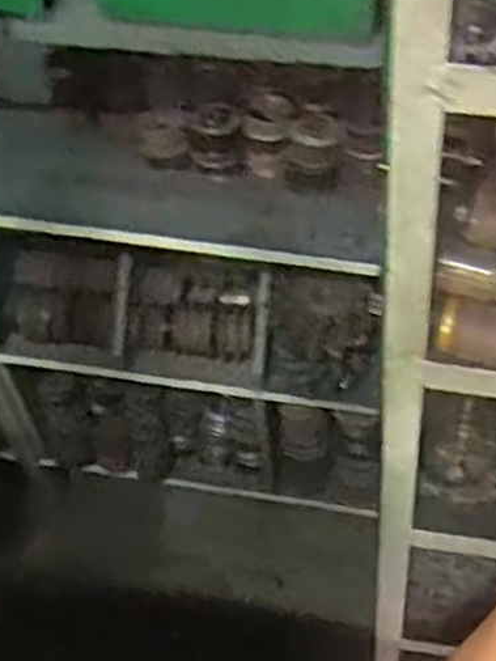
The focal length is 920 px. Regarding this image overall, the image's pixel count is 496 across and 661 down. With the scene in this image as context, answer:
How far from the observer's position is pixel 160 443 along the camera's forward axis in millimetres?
1624

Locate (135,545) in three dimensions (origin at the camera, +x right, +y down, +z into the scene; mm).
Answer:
(-209, 404, 1730)

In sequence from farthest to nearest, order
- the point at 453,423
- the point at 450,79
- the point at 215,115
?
the point at 215,115 > the point at 453,423 > the point at 450,79

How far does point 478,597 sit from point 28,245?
829mm

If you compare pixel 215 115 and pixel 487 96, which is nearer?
pixel 487 96

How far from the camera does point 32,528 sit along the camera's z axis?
5.715 ft

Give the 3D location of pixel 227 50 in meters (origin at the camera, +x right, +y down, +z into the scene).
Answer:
(-0.018, -0.283, 0.968)

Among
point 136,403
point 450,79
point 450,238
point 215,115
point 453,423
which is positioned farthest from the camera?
point 136,403

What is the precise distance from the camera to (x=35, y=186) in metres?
1.362

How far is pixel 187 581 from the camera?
1.734 m

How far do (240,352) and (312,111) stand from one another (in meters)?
0.365

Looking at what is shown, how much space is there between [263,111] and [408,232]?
0.570 m

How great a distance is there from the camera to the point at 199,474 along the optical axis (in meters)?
1.634

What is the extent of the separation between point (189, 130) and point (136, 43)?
264 mm

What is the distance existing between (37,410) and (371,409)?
608mm

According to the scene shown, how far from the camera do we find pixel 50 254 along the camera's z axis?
1.394m

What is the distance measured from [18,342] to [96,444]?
275 mm

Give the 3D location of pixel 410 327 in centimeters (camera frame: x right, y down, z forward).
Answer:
(15.6, -0.2, 87.0)

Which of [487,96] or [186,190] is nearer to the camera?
[487,96]

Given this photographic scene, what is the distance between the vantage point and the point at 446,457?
3.699 feet

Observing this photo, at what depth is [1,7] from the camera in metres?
0.963

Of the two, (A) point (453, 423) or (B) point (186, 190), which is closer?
(A) point (453, 423)

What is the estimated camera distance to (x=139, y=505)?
66.79 inches
